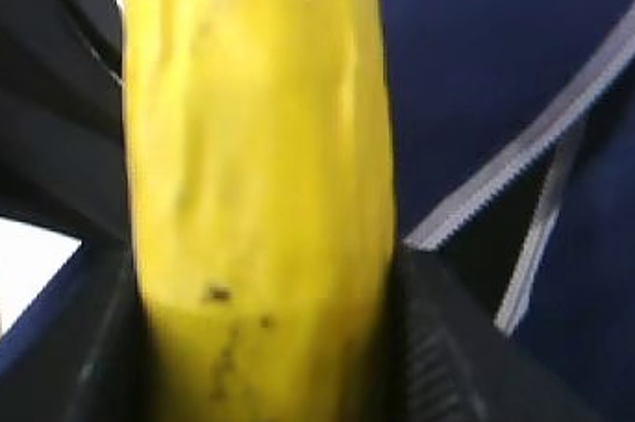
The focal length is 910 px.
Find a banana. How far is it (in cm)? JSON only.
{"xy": [250, 132], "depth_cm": 10.0}
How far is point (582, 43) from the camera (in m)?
0.18
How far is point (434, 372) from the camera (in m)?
0.09
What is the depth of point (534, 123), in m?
0.18
